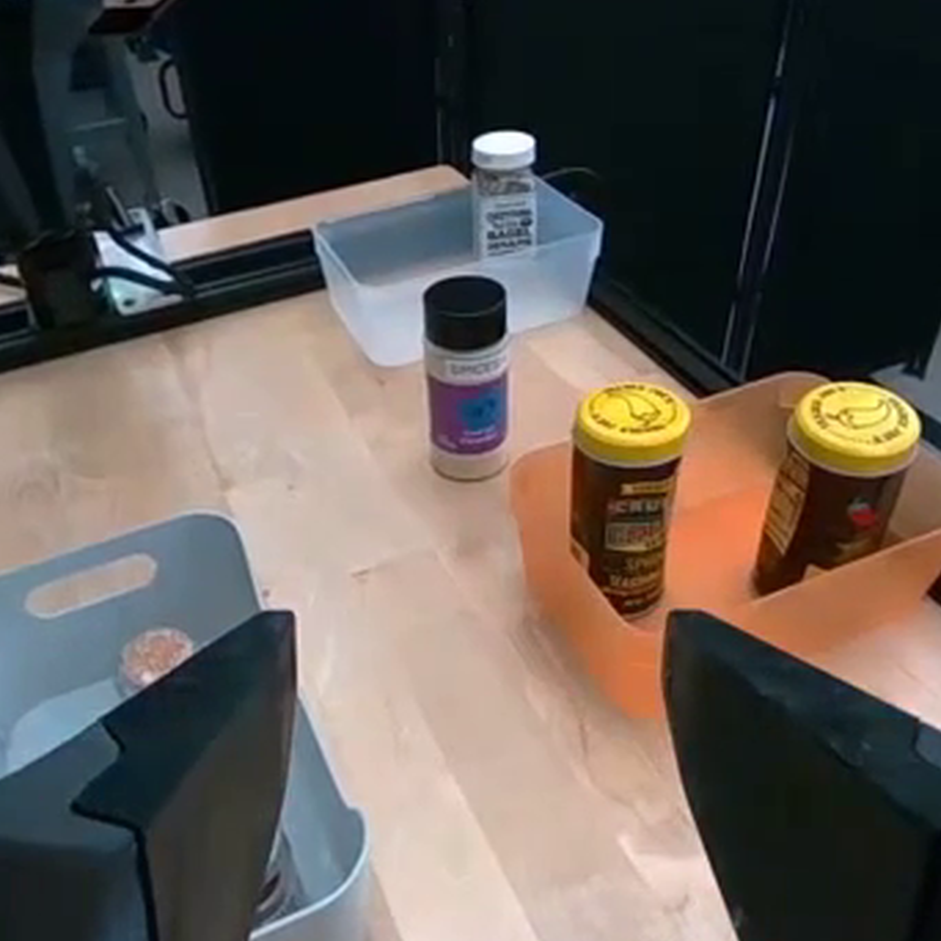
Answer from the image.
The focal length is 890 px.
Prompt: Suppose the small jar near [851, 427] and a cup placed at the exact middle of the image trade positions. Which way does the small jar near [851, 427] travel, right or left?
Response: left

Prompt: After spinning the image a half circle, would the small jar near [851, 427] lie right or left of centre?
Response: left

